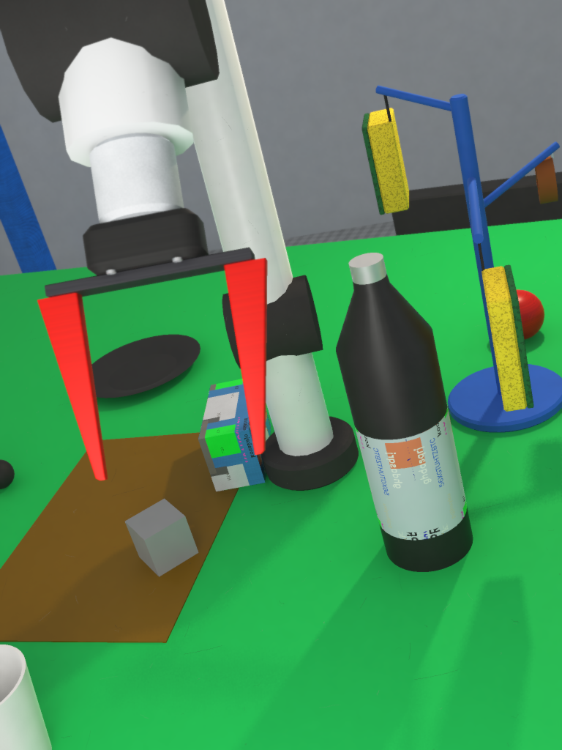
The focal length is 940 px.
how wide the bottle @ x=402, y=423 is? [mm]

85 millimetres

